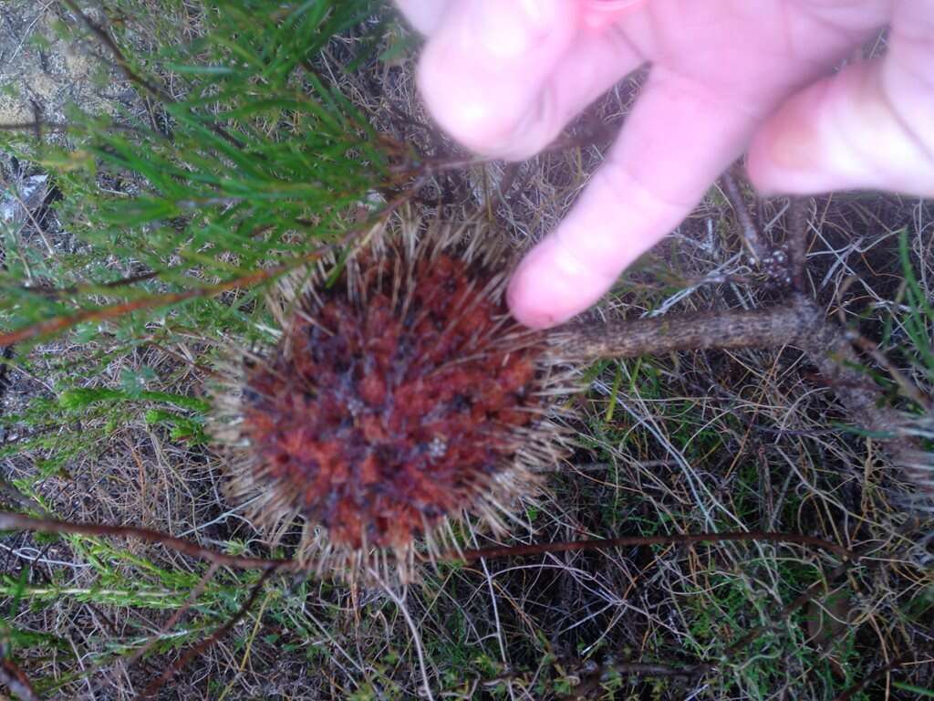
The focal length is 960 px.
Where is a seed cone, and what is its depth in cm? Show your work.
Position in the image: (392, 405)
Edge pixels: (277, 540), (504, 251)
Size in pixels = √((504 − 277)² + (540 − 251)²) = 367 px
Physical size ≈ 6.7 cm
Depth = focal length × physical size ÷ size in pixels = 960 × 6.7 ÷ 367 = 17.5 cm
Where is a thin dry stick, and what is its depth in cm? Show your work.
Position in the image: (659, 539)
Edge pixels: (452, 556), (850, 550)
Size in pixels = √((850 − 452)² + (556 − 550)²) = 398 px
Physical size ≈ 9.3 cm
Depth = focal length × physical size ÷ size in pixels = 960 × 9.3 ÷ 398 = 22.4 cm
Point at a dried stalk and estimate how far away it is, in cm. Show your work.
Position in the image: (755, 335)
Edge pixels: (551, 332), (901, 416)
Size in pixels = √((901 − 551)² + (416 − 332)²) = 360 px
Physical size ≈ 7.9 cm
Depth = focal length × physical size ÷ size in pixels = 960 × 7.9 ÷ 360 = 21.1 cm
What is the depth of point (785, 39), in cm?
17.9
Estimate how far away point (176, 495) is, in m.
0.287
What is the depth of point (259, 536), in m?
0.279
